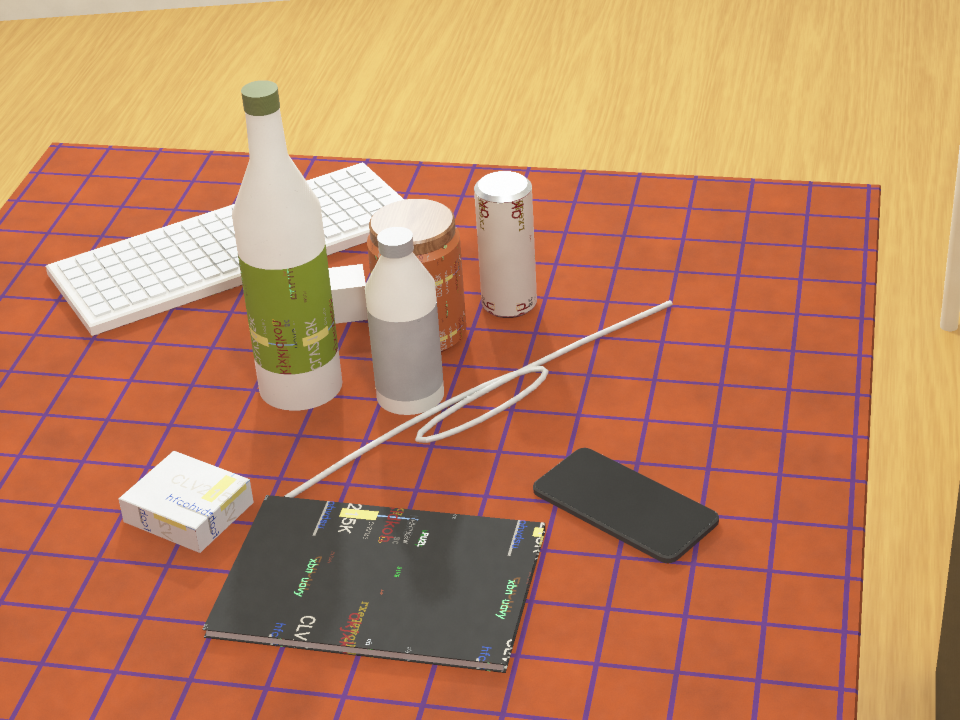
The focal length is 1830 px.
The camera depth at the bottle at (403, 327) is 157 centimetres.
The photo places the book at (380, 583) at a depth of 144 centimetres.
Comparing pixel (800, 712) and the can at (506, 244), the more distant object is the can at (506, 244).
